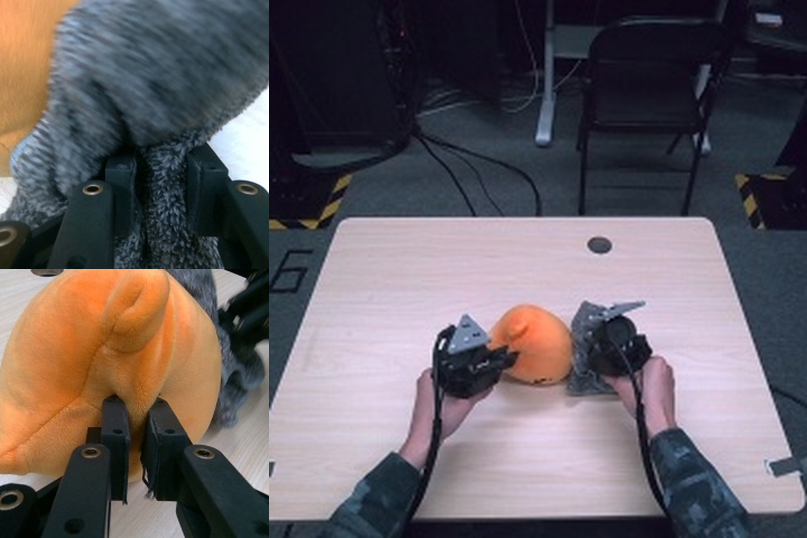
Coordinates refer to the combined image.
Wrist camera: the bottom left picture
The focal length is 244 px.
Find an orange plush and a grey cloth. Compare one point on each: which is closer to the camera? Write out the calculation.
Orange plush: at (99, 347), depth ≈ 9.2 cm
Grey cloth: at (238, 376), depth ≈ 19.3 cm
Depths: 9.2 < 19.3
Closer to the camera: orange plush
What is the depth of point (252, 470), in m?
0.187
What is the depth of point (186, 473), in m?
0.069
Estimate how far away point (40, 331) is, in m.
0.095
